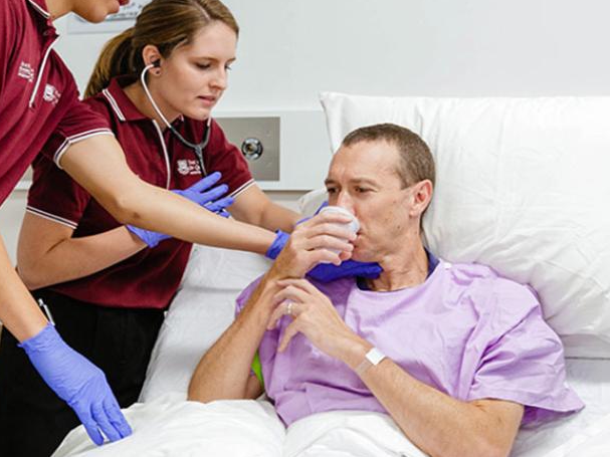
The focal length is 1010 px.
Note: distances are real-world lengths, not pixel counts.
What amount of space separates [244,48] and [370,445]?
1.25 meters

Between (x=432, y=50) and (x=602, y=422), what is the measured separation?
1.02 metres

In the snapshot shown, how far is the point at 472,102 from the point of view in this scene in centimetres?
191

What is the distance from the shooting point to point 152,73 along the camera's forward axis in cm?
196

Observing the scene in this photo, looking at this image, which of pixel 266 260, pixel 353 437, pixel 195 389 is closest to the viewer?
pixel 353 437

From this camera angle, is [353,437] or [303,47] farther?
[303,47]

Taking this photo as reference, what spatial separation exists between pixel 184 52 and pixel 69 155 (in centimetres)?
33

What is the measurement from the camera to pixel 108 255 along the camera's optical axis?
1.83 meters

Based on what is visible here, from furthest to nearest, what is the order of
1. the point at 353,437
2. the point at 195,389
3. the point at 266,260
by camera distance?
the point at 266,260 > the point at 195,389 > the point at 353,437

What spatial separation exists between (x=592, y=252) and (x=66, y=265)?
926mm

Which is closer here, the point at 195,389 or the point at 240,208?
the point at 195,389

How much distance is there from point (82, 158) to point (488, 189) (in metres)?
0.71

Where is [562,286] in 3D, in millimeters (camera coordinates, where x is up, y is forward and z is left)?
(-97, 1728, -430)

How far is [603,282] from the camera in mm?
1708

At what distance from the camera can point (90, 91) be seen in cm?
209

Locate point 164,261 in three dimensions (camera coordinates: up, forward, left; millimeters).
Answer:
(-67, 2023, 284)

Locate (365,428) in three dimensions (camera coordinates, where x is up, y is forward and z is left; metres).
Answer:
(-0.29, 1.46, -0.09)

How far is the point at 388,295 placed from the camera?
1740 mm

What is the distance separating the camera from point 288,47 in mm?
2391

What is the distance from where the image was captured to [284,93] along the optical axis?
7.87 ft

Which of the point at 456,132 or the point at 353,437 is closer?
the point at 353,437

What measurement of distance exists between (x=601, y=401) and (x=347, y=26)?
3.50 feet

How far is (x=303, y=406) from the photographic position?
5.45 feet
